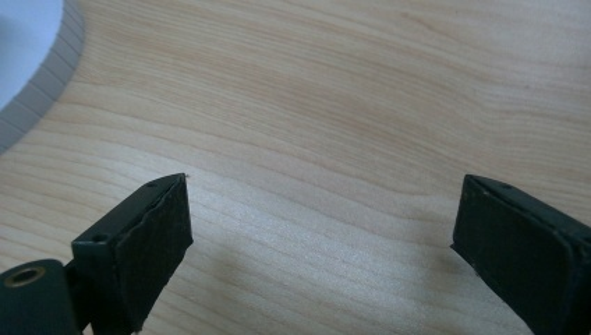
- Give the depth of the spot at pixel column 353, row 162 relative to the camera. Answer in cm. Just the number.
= 12.6
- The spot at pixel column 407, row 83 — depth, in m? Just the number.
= 0.142
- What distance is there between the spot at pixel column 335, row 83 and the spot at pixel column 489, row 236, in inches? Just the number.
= 3.7
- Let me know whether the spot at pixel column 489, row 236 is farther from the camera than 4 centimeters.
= Yes.
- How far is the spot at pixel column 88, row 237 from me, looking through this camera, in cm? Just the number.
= 5.8
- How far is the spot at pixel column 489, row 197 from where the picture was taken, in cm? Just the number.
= 7.6
